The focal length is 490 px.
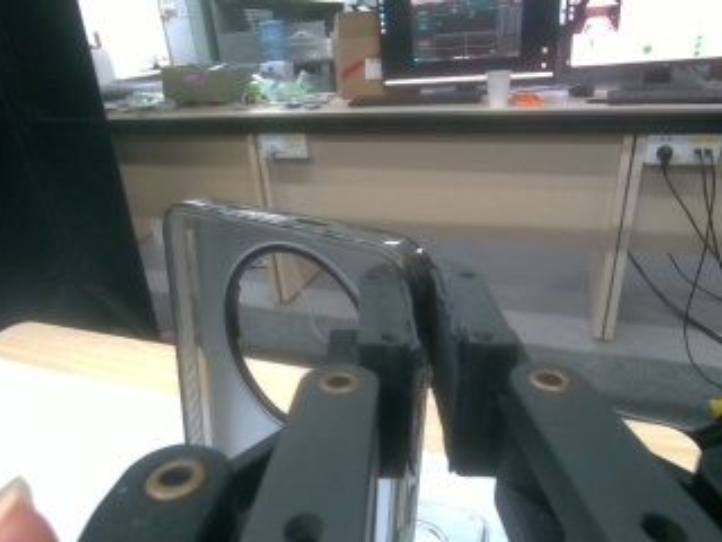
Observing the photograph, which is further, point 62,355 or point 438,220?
point 438,220

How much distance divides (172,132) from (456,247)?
1367 mm

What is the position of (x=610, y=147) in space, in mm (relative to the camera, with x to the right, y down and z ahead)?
(698, -344, 1352)

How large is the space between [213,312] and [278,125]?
5.170 ft

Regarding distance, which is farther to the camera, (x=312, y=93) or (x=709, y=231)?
(x=312, y=93)

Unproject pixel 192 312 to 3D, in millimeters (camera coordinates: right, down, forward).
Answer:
(-45, 11, 132)

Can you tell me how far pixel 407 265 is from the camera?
0.10 m

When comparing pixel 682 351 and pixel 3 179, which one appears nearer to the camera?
pixel 3 179

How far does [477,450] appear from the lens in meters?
0.08

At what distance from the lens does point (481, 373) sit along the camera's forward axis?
0.08 m

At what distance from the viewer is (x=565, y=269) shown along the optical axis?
2095mm

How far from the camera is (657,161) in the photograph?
1.31m

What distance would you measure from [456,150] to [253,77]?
101.2 cm

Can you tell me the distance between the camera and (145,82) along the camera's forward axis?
6.984 ft

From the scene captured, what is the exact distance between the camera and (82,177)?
138.5 cm

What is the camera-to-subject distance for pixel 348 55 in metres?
1.80

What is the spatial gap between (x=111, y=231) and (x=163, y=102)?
2.227 feet
